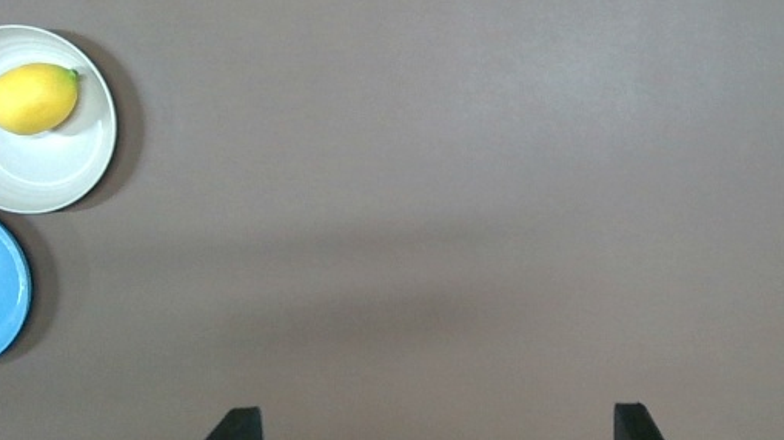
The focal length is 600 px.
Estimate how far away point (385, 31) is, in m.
0.628
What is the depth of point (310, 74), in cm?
63.5
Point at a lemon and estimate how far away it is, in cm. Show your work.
Pixel: (36, 94)
Opposite edges: (32, 63), (32, 133)
Size in the image = 133 - 63 = 70 px
Physical size: about 7.0 cm
Depth = focal length * physical size / size in the image = 600 * 7.0 / 70 = 60.0 cm
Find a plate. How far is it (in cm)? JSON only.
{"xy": [42, 171], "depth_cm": 65.0}
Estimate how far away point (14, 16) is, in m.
0.636
